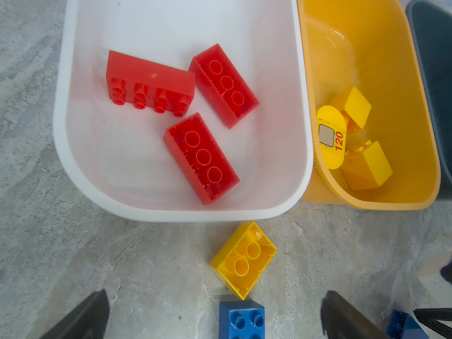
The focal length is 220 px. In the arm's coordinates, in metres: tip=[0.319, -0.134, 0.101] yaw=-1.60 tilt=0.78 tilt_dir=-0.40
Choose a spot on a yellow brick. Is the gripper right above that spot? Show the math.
Yellow brick: at (240, 262)
Spot straight below the gripper: (172, 273)
Gap right in the picture ~ 0.051 m
Gap up in the picture ~ 0.006 m
Picture right, in the arm's axes = (cos(yaw), sin(yaw)) = (cos(-1.60), sin(-1.60)) = (-0.029, -1.000)
Picture up, in the arm's axes = (-sin(yaw), cos(yaw)) = (1.000, -0.029)
Move = gap right * picture right + gap up * picture up = 0.051 * (-0.029, -1.000) + 0.006 * (1.000, -0.029) = (0.005, -0.051) m
New position = tip + move = (0.319, -0.134) + (0.005, -0.051) = (0.324, -0.185) m
Length of the move = sqrt(0.005**2 + (-0.051)**2) = 0.051 m
Lined up (within 0.02 m)? 0.051 >= 0.02, so no
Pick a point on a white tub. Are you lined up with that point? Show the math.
White tub: at (158, 16)
Spot straight below the gripper: (172, 273)
Gap right in the picture ~ -0.023 m
Gap up in the picture ~ 0.216 m
Picture right, in the arm's axes = (cos(yaw), sin(yaw)) = (cos(-1.60), sin(-1.60)) = (-0.029, -1.000)
Picture up, in the arm's axes = (-sin(yaw), cos(yaw)) = (1.000, -0.029)
Move = gap right * picture right + gap up * picture up = -0.023 * (-0.029, -1.000) + 0.216 * (1.000, -0.029) = (0.217, 0.017) m
New position = tip + move = (0.319, -0.134) + (0.217, 0.017) = (0.536, -0.117) m
Length of the move = sqrt(0.217**2 + 0.017**2) = 0.218 m
Lined up (within 0.02 m)? 0.218 >= 0.02, so no
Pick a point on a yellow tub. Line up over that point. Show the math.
Yellow tub: at (359, 52)
Spot straight below the gripper: (172, 273)
Gap right in the picture ~ 0.238 m
Gap up in the picture ~ 0.248 m
Picture right, in the arm's axes = (cos(yaw), sin(yaw)) = (cos(-1.60), sin(-1.60)) = (-0.029, -1.000)
Picture up, in the arm's axes = (-sin(yaw), cos(yaw)) = (1.000, -0.029)
Move = gap right * picture right + gap up * picture up = 0.238 * (-0.029, -1.000) + 0.248 * (1.000, -0.029) = (0.241, -0.245) m
New position = tip + move = (0.319, -0.134) + (0.241, -0.245) = (0.560, -0.379) m
Length of the move = sqrt(0.241**2 + (-0.245)**2) = 0.344 m
Lined up before the move (within 0.02 m)? 0.344 >= 0.02, so no
